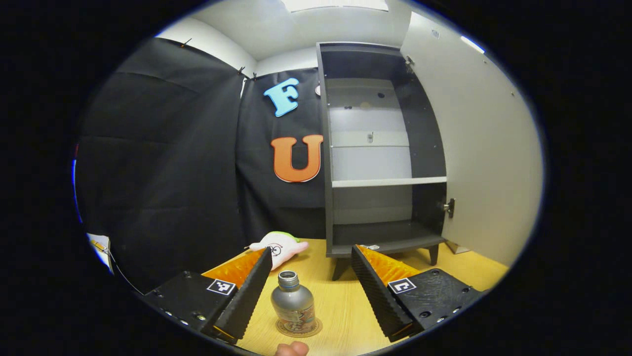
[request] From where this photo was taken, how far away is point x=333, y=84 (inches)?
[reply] 25.8in.
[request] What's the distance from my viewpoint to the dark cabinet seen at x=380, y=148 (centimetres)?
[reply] 59.2cm.
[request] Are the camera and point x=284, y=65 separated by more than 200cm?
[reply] No.
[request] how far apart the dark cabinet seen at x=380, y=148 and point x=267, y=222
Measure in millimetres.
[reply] 741mm.
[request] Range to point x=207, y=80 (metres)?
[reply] 0.628m.
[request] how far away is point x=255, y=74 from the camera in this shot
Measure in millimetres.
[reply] 955mm.
